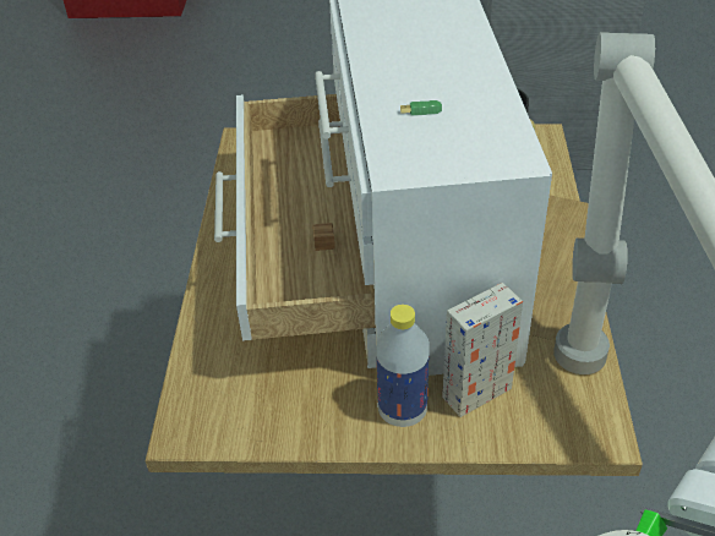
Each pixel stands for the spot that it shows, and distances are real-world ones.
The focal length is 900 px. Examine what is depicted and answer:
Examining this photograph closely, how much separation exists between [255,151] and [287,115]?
86 millimetres

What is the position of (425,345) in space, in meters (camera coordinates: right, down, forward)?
(0.085, 0.097, 1.129)

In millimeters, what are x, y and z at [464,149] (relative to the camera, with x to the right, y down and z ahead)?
(128, -142, 1080)

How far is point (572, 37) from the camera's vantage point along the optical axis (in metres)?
2.641

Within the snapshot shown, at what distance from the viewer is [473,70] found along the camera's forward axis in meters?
1.206

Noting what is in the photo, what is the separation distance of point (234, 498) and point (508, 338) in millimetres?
1183

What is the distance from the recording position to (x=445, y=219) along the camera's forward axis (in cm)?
106.9

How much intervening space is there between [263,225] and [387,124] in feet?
1.056

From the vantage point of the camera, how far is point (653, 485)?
2130mm

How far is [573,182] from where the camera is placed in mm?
1562

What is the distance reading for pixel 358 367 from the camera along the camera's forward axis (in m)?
1.283

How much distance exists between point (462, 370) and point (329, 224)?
0.309 metres

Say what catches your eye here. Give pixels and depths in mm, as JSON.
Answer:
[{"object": "cube", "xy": [323, 236], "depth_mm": 1301}, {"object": "box", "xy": [480, 348], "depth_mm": 1136}, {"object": "plug", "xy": [423, 108], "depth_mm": 1127}, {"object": "bottle", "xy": [402, 368], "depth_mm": 1124}]

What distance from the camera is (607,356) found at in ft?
4.207

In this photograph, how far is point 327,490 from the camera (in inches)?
84.59
